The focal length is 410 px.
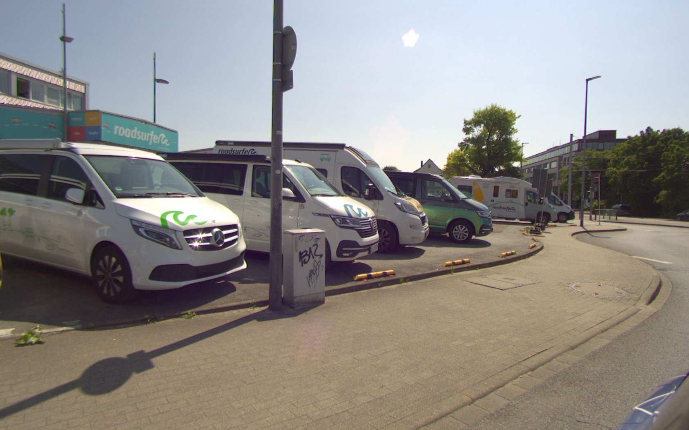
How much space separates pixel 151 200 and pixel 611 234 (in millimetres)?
23062

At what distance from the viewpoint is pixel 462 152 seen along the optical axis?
2147 inches

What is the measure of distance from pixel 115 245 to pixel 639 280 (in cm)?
915

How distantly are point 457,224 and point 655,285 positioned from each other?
5131 millimetres

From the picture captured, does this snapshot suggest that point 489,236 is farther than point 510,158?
No

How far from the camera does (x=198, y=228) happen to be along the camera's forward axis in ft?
16.2

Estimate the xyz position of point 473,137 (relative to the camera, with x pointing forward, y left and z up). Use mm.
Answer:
(52079, -16267, 9464)

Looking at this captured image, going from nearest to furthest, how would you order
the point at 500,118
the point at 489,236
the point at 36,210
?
the point at 36,210 < the point at 489,236 < the point at 500,118

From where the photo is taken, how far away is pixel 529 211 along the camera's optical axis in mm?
26054

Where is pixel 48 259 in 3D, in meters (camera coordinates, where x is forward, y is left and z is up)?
(5.30, 4.02, -0.58)

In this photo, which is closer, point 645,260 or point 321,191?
point 321,191

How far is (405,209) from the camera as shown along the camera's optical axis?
9498 millimetres

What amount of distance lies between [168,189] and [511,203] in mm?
24246

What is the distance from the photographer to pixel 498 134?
54455 millimetres

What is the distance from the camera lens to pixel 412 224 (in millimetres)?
9576

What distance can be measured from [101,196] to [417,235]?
21.8ft

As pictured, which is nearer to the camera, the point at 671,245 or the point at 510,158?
the point at 671,245

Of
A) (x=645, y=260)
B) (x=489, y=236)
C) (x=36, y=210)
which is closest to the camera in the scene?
(x=36, y=210)

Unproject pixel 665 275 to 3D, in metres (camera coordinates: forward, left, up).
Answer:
(9.44, -7.11, -1.30)

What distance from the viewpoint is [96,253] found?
15.9 ft

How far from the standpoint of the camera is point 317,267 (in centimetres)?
689

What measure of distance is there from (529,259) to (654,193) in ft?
229

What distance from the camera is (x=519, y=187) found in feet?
85.3
